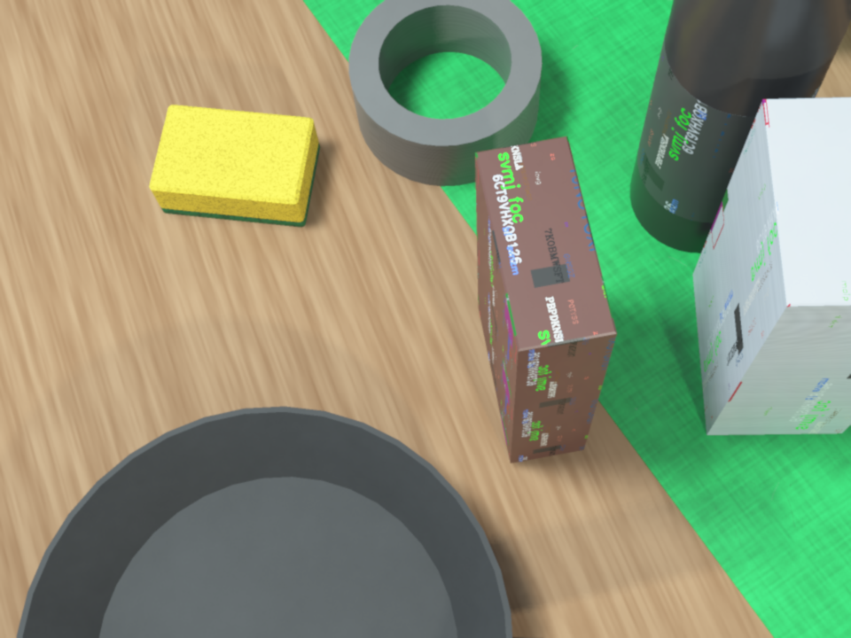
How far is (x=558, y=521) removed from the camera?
24.97 inches

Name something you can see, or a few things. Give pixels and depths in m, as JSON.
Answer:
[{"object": "box", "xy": [781, 277], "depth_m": 0.480}, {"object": "sponge", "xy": [236, 166], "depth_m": 0.684}]

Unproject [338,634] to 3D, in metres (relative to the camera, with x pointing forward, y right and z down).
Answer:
(0.615, -0.045, 0.162)

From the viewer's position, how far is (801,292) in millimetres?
473

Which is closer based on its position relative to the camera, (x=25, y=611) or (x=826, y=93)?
(x=25, y=611)

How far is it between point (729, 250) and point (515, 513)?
0.178m

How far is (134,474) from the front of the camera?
616 millimetres

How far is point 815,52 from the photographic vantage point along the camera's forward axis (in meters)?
0.509

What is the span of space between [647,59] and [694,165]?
6.23 inches

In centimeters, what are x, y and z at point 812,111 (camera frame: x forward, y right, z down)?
(50.2, 16.2, -8.7)

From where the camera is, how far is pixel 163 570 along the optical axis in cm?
63.1

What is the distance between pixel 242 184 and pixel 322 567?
0.218 metres

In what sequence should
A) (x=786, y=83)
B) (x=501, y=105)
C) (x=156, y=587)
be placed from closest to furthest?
(x=786, y=83), (x=156, y=587), (x=501, y=105)

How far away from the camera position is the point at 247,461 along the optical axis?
0.637 m

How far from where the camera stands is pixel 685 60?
53.6 centimetres

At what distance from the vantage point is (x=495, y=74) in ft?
2.409

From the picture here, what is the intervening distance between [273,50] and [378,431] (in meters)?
0.274

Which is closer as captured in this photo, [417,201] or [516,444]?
[516,444]
